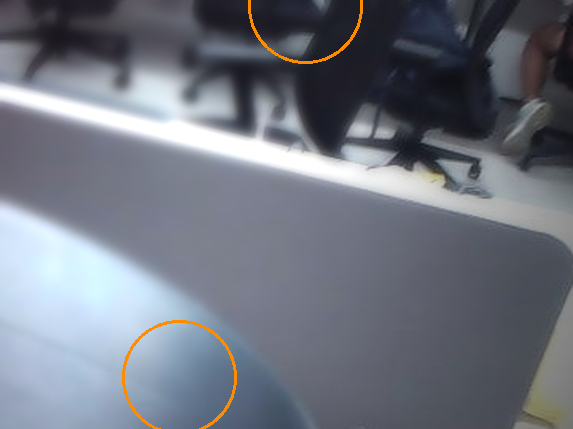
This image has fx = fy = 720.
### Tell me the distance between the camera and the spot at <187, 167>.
0.50 metres

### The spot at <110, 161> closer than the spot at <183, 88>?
yes

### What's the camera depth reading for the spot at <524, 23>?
3.41 metres

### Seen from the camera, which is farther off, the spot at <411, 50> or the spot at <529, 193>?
the spot at <529, 193>

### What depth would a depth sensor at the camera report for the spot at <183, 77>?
3.43 metres

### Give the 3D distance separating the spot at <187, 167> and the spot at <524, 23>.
3.28 metres

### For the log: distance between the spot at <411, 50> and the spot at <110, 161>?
2.14 metres

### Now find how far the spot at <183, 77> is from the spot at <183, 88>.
0.13 metres

